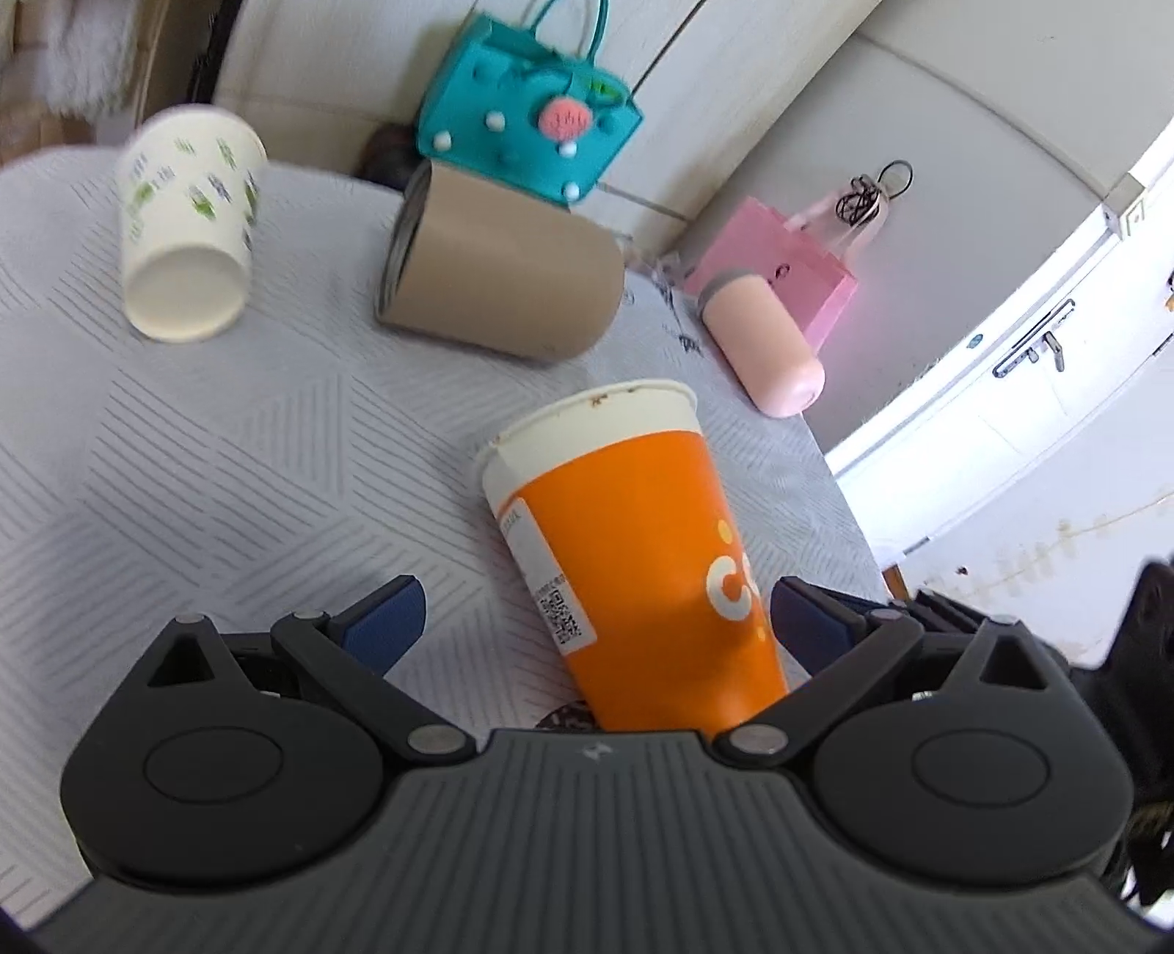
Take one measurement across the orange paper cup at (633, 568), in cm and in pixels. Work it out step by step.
Physical span ≈ 6.7 cm
Edge pixels: (534, 602), (738, 534)
Apparent span = √((738 - 534)² + (602 - 534)²) = 215 px
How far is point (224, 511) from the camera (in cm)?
14.4
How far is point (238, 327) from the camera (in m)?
0.182
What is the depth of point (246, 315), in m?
0.187
